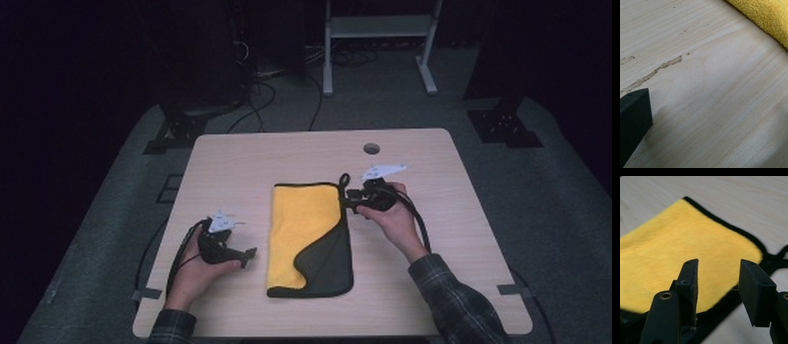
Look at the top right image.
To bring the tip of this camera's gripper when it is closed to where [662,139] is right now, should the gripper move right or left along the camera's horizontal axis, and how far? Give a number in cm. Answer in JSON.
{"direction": "left", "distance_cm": 4.1}

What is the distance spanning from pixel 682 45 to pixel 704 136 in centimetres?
7.3

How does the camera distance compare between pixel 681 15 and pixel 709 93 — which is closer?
pixel 709 93

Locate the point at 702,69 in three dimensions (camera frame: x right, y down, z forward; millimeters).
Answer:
(-1, -11, 114)

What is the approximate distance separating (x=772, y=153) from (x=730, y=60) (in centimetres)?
6.9

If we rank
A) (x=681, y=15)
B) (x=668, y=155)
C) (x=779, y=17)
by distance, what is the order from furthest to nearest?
1. (x=681, y=15)
2. (x=779, y=17)
3. (x=668, y=155)

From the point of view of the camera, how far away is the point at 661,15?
0.468ft

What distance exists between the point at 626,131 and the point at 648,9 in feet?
0.404

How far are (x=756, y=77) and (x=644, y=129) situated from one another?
0.264 ft

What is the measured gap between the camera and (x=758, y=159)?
0.085m

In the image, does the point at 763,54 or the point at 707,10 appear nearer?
the point at 763,54

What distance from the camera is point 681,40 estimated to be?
5.02 inches

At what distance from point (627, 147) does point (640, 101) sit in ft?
0.068

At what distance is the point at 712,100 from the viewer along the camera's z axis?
10.2cm

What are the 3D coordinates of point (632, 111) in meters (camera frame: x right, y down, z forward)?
(-0.032, 0.013, 0.071)

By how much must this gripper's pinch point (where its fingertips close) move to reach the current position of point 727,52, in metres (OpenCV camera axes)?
(0.003, -0.031, 0.008)

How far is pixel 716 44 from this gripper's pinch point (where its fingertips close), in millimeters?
41

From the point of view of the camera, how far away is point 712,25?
134mm

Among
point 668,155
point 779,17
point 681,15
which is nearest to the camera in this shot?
point 668,155

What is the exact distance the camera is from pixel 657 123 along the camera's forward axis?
9.7 centimetres

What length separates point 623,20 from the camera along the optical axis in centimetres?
14.1

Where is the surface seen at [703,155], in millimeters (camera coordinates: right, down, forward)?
(0, 41, 87)

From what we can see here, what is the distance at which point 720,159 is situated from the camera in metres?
0.086

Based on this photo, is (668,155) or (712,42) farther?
(712,42)

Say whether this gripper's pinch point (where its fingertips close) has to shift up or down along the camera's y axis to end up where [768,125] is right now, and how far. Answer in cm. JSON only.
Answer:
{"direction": "down", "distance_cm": 1.9}

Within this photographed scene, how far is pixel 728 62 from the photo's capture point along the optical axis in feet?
0.379
